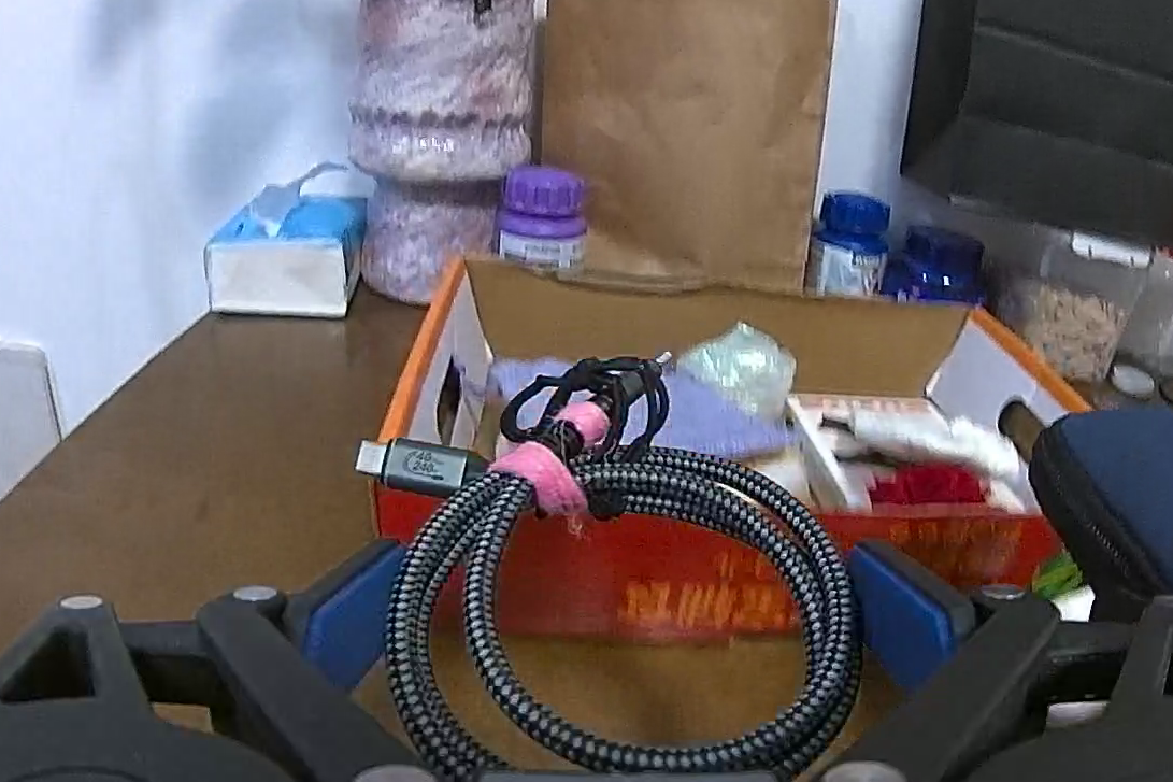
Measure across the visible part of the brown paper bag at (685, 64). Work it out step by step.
Actual span ≈ 20.6 cm
Edges: (544, 56), (829, 74)
Span in the image = √((829 − 544)² + (74 − 56)²) = 286 px
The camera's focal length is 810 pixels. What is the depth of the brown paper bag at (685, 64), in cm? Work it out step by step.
Distance from the camera = focal length × actual span / span in the image = 810 × 20.6 / 286 = 58.3 cm
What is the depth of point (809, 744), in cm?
11.5
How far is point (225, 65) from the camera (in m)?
0.60
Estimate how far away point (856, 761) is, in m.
0.06
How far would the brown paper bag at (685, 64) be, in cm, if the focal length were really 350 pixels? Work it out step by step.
Distance from the camera = focal length × actual span / span in the image = 350 × 20.6 / 286 = 25.2 cm
